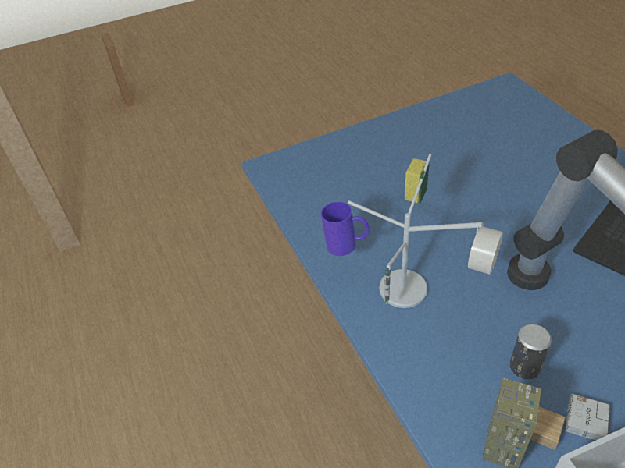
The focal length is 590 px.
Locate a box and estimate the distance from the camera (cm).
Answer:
(512, 423), 105.1 cm

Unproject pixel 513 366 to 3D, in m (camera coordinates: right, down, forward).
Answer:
(0.440, 0.289, 1.294)

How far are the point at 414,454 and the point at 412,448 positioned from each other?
2.0 cm

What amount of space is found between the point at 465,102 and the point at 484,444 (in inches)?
49.30

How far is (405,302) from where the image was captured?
145.3cm

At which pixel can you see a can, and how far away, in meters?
(530,351), 1.222 meters

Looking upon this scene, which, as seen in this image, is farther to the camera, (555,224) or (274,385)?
(274,385)

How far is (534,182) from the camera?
5.740ft

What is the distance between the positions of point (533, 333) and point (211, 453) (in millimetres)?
1328

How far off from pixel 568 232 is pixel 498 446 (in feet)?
2.342

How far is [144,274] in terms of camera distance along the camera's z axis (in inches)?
107.73

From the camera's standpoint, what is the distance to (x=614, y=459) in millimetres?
1115

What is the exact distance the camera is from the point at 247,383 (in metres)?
2.297

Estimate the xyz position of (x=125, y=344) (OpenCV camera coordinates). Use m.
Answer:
(-0.780, 0.461, 2.468)

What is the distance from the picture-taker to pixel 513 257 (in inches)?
59.32

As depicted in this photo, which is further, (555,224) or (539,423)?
(555,224)

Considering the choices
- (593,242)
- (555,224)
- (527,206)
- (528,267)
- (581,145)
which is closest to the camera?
(581,145)

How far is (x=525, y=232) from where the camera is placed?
137.3cm

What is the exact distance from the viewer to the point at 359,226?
166.9 centimetres
